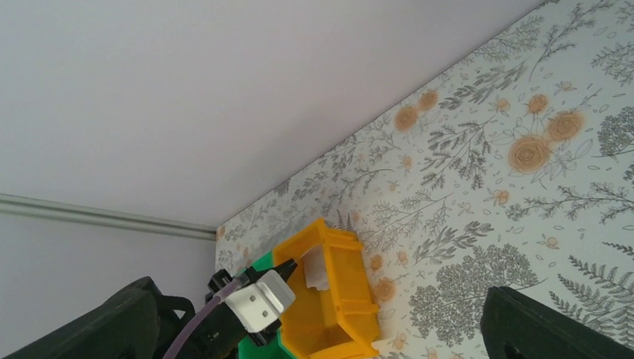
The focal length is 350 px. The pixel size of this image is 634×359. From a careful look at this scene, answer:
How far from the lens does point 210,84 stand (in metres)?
0.463

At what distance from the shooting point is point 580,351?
0.061 metres

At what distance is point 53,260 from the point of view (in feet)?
2.288

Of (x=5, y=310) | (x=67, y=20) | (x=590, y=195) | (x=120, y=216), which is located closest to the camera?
(x=590, y=195)

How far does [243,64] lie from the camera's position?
1.436ft

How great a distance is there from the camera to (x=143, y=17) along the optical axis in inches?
14.43

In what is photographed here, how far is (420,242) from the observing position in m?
0.444

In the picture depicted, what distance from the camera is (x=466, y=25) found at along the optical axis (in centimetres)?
41.8

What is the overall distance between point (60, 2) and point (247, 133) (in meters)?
0.284

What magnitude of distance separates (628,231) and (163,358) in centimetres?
42.6

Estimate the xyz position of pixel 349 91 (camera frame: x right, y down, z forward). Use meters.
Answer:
(0.046, -0.125, 0.504)

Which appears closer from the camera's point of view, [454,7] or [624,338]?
[624,338]

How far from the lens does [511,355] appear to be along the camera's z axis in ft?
0.273

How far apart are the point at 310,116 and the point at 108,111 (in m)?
0.286

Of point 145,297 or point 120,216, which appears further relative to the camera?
point 120,216

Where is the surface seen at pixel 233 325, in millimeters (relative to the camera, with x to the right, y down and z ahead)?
(-91, 160, 384)

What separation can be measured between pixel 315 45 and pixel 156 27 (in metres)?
0.177

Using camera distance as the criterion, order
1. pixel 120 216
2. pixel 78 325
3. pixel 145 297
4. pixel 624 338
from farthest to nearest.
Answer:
pixel 120 216, pixel 624 338, pixel 145 297, pixel 78 325

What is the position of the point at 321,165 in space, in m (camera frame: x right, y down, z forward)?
(0.009, -0.025, 0.639)

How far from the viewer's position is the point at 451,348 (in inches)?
15.09

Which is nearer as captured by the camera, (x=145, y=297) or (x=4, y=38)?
(x=145, y=297)

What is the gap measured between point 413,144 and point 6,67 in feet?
1.677

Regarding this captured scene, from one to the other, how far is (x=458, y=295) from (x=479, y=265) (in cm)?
4.2
